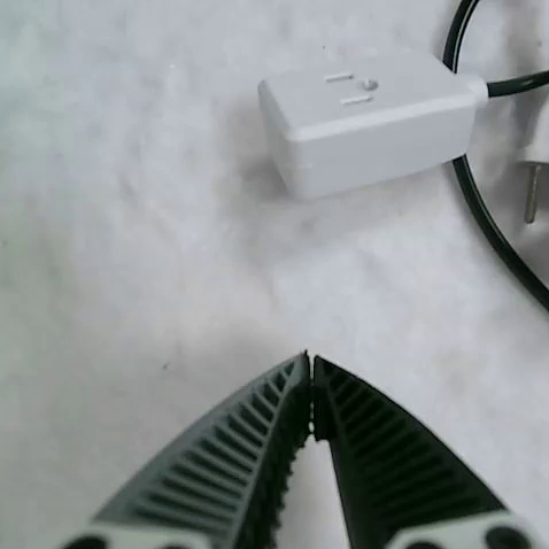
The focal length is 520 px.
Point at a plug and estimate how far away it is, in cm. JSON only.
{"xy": [348, 125], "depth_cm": 10.9}
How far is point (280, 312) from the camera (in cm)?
13.1
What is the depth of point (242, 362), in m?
0.131
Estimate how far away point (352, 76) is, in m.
0.120
